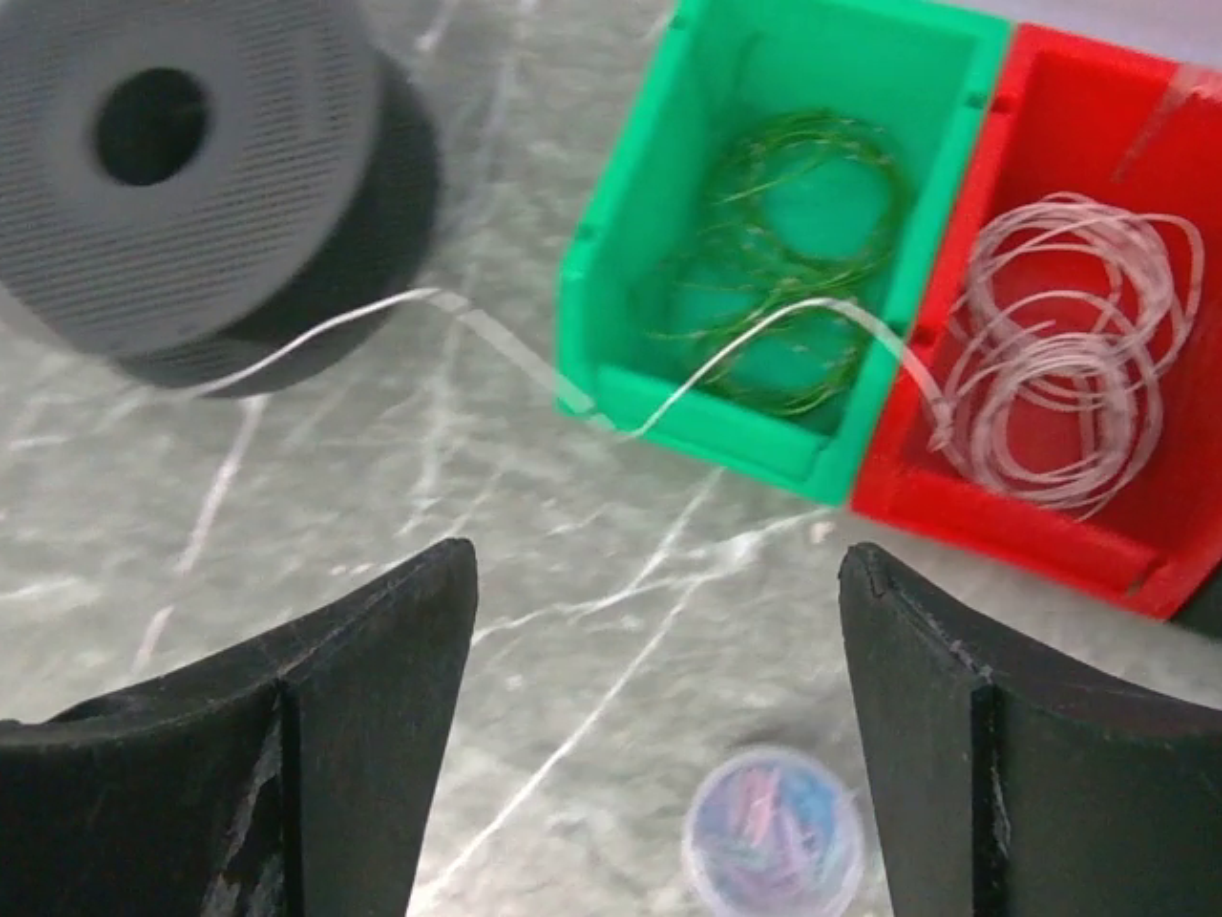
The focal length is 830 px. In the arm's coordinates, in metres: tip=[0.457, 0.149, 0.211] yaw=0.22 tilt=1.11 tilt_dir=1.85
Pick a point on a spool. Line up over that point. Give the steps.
Spool: pixel (153, 109)
Spot straight below the gripper: (735, 612)
Gap right in the picture ≈ -0.246 m
Gap up in the picture ≈ 0.210 m
Picture right, in the arm's axes = (cos(yaw), sin(yaw)) = (cos(0.22), sin(0.22)) = (0.976, 0.218)
Picture up, in the arm's axes = (-sin(yaw), cos(yaw)) = (-0.218, 0.976)
Move = gap right × picture right + gap up × picture up = -0.246 × (0.976, 0.218) + 0.210 × (-0.218, 0.976) = (-0.286, 0.151) m
Goal = tip + move = (0.457, 0.149) + (-0.286, 0.151) = (0.171, 0.300) m
Length of the move = √((-0.286)² + 0.151²) = 0.323 m
Lined up to begin with (within 0.02 m)? 0.323 ≥ 0.02, so no
